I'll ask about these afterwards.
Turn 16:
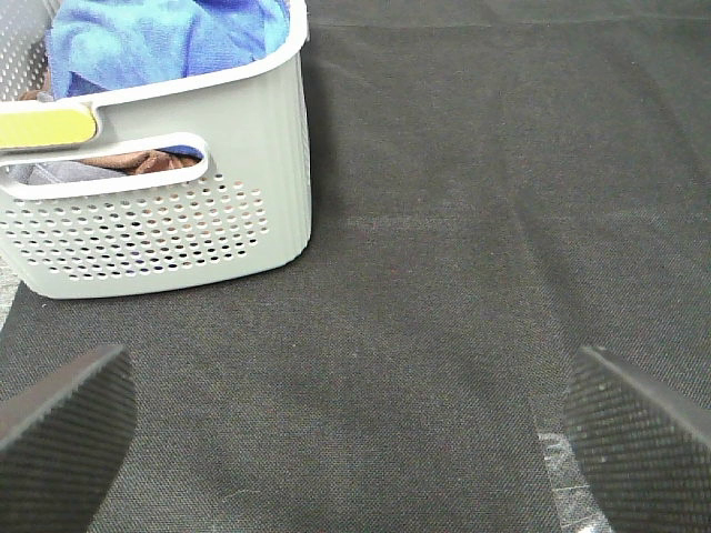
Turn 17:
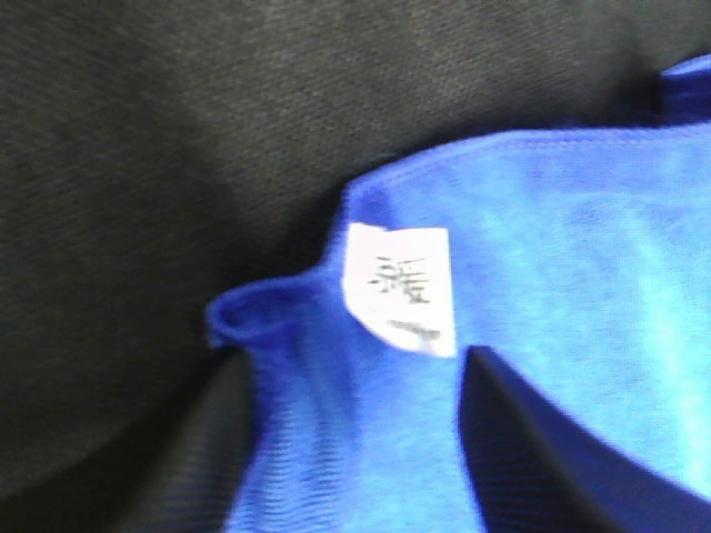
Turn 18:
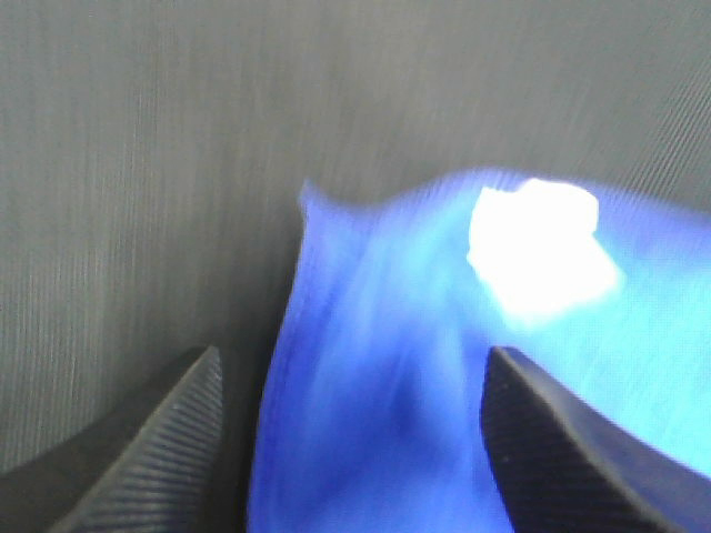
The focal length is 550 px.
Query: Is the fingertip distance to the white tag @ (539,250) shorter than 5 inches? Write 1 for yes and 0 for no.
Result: 1
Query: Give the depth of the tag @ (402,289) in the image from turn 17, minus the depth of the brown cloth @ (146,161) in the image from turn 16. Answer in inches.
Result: -8.9 inches
